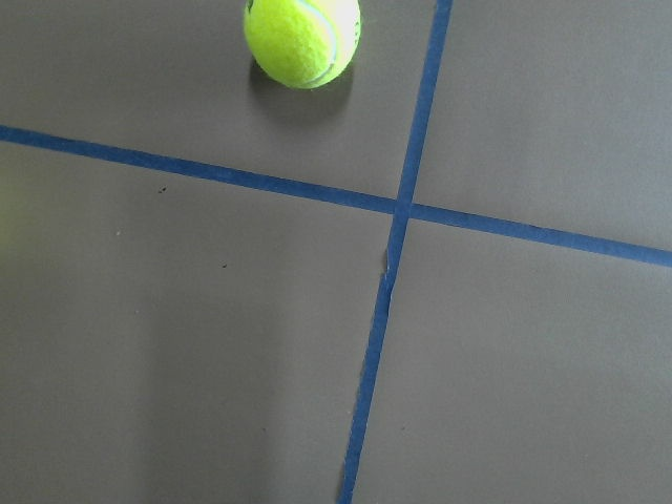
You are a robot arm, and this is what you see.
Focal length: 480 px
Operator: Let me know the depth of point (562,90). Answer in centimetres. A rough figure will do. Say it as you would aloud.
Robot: Thirty-two centimetres
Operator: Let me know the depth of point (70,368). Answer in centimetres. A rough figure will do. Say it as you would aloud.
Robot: Thirty-three centimetres
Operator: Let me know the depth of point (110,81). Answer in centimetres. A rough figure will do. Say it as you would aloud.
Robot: Thirty-two centimetres
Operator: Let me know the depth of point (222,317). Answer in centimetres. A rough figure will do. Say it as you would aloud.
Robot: Thirty-three centimetres
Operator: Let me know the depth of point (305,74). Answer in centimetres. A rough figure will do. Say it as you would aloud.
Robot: Twenty-seven centimetres
